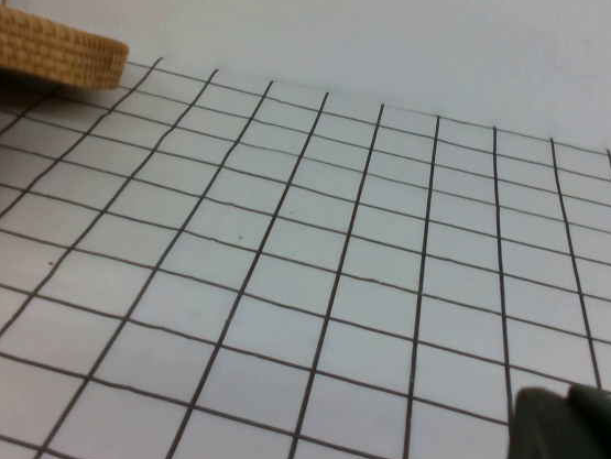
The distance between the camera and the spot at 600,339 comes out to 16 in.
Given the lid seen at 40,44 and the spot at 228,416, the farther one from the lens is the lid seen at 40,44.
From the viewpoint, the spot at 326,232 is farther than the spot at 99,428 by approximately 5 in.
